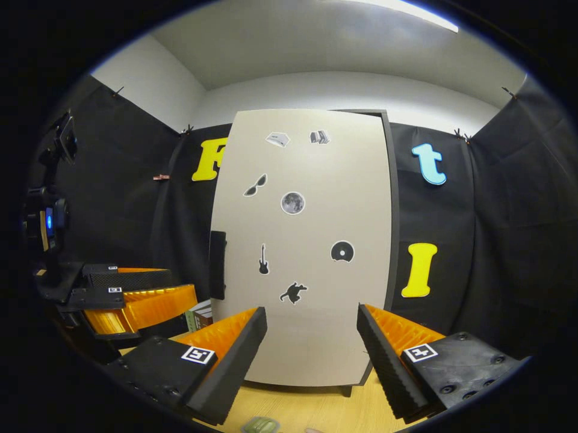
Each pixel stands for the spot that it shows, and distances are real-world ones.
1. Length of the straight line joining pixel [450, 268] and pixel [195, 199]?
Estimated: 61.4 centimetres.
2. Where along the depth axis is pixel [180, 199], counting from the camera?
About 48.4 centimetres.
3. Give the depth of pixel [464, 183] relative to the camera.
27.9 centimetres.
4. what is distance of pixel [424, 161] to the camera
The camera is 31.2 centimetres from pixel [424, 161].
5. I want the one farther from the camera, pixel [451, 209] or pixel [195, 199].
The more distant is pixel [195, 199].
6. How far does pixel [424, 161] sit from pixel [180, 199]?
Approximately 61.0 centimetres.
